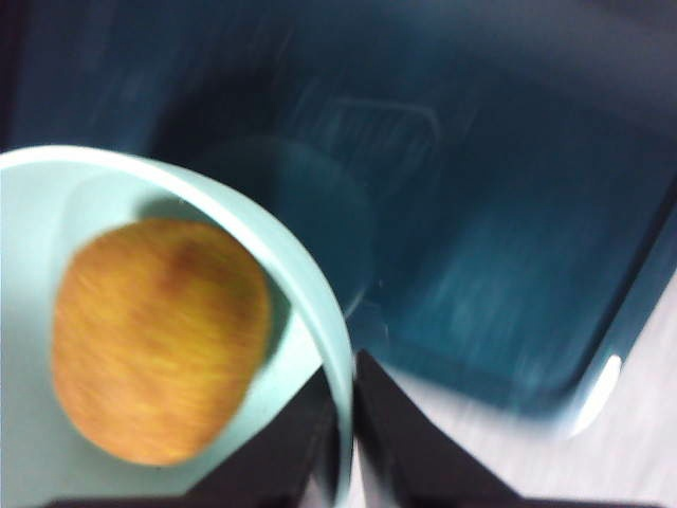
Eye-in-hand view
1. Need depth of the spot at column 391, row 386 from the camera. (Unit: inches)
Approximately 4.0 inches.
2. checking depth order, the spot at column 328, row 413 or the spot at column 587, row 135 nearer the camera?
The spot at column 328, row 413.
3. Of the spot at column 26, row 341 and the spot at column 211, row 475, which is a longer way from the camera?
The spot at column 26, row 341.
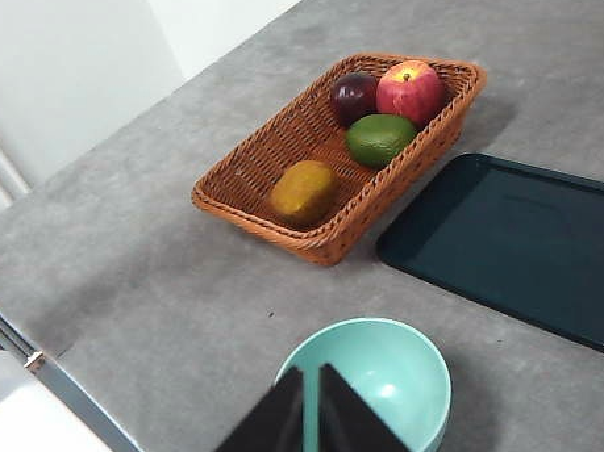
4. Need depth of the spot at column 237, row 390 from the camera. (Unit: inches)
Approximately 18.9 inches.
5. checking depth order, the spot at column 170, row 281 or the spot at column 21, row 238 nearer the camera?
The spot at column 170, row 281.
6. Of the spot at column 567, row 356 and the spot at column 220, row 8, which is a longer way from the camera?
The spot at column 220, row 8.
